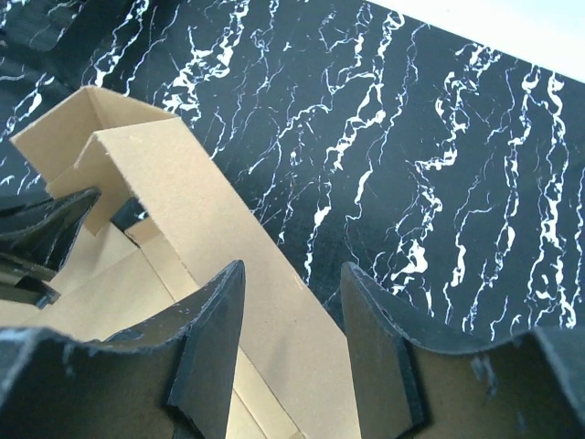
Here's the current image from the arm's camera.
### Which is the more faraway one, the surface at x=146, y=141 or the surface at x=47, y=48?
It would be the surface at x=47, y=48.

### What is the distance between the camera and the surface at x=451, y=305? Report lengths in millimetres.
Maybe 413 mm.

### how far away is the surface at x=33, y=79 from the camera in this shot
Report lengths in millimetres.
The camera is 435 mm from the surface at x=33, y=79.

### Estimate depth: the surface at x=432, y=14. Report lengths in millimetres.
I'd estimate 532 mm.

